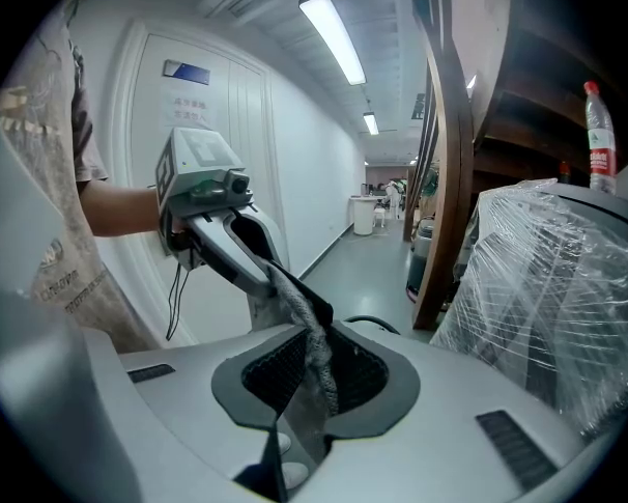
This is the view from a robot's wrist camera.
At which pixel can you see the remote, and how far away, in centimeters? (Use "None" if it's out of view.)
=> None
Nearer to camera: the cloth at pixel x=313, y=334, or point x=391, y=236? Tell me briefly. (Use "None" if it's out of view.)
=> the cloth at pixel x=313, y=334
I'd like to know how much farther point x=362, y=244 is than point x=329, y=178 from where the camera is. In centimeters, please. Tell me briefly.
=> Point x=362, y=244 is 45 cm farther back.
